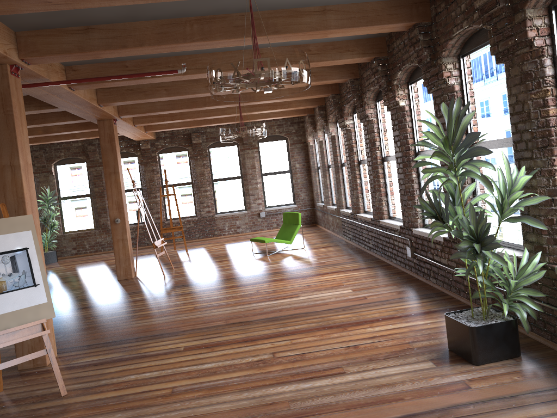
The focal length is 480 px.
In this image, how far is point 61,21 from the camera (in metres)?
4.70

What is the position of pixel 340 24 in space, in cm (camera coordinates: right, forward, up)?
(66, 517, 174)

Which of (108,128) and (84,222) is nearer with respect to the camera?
(108,128)

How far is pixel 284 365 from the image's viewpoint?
4200mm

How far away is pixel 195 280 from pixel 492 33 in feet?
20.1

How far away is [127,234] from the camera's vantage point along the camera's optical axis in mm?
9259

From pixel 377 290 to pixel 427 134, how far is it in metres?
3.15

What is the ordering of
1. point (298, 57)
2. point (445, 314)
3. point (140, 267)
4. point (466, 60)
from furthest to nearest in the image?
1. point (140, 267)
2. point (466, 60)
3. point (445, 314)
4. point (298, 57)

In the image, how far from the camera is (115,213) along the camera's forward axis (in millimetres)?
9228

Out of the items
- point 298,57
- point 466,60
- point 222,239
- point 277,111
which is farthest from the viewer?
point 222,239

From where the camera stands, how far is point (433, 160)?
6.16 metres

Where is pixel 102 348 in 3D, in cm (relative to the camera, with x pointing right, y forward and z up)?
(-193, 528, -177)

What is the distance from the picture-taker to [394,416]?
10.3 ft

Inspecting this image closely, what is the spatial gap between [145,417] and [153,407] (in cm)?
14

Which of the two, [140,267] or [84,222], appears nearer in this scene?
[140,267]

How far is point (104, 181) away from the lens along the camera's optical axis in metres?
13.9

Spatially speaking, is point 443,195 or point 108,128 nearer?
point 443,195

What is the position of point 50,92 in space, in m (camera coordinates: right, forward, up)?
(-2.99, 6.32, 1.24)

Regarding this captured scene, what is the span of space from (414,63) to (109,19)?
3.52 m

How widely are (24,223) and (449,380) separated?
3788mm

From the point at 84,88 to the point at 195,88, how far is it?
74.9 inches

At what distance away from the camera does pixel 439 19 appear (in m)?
5.10

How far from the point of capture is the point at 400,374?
3761 millimetres
